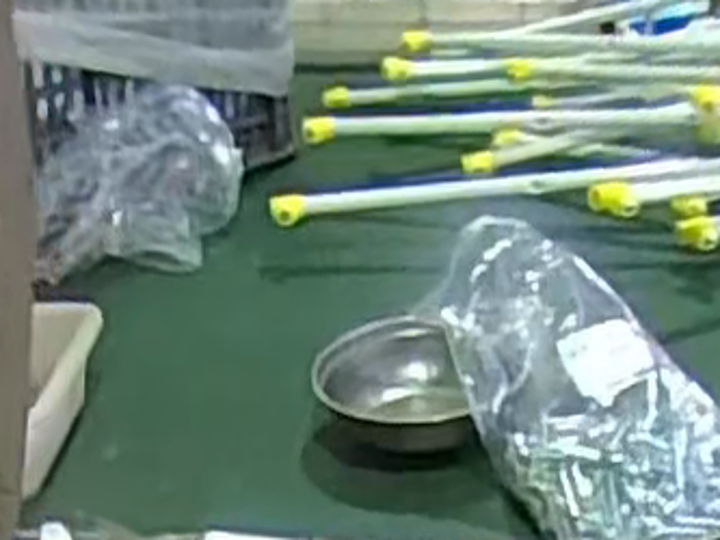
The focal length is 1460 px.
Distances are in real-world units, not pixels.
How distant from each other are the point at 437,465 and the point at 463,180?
444 mm

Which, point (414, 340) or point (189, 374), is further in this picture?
point (189, 374)

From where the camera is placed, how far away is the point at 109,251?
1330 mm

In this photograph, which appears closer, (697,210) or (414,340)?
(414,340)

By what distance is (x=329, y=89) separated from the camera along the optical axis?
5.925ft

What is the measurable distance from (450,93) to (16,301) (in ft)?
4.845

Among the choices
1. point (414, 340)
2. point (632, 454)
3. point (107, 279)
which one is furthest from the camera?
point (107, 279)

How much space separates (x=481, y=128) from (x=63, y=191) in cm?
44.0

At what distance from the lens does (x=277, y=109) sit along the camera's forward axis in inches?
60.86

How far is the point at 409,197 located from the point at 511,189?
0.102 meters

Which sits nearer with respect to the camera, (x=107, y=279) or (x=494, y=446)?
(x=494, y=446)

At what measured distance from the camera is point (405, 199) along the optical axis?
1359mm

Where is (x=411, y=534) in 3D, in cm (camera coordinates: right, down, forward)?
(3.4, 17.2, 94.3)

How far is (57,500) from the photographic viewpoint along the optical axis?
3.231 ft

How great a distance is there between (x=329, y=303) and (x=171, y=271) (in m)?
0.154

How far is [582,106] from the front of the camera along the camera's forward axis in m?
1.543

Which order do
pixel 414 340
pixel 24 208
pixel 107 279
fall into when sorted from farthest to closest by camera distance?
pixel 107 279 > pixel 414 340 > pixel 24 208

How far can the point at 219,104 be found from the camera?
1440 millimetres

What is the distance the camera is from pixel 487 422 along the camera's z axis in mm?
991

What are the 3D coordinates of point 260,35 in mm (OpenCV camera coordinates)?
(-96, -228, 1424)

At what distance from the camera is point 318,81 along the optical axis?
1.922 metres

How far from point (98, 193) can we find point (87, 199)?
0.038 ft

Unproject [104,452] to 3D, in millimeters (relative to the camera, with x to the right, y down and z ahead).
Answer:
(-181, 130, 1035)
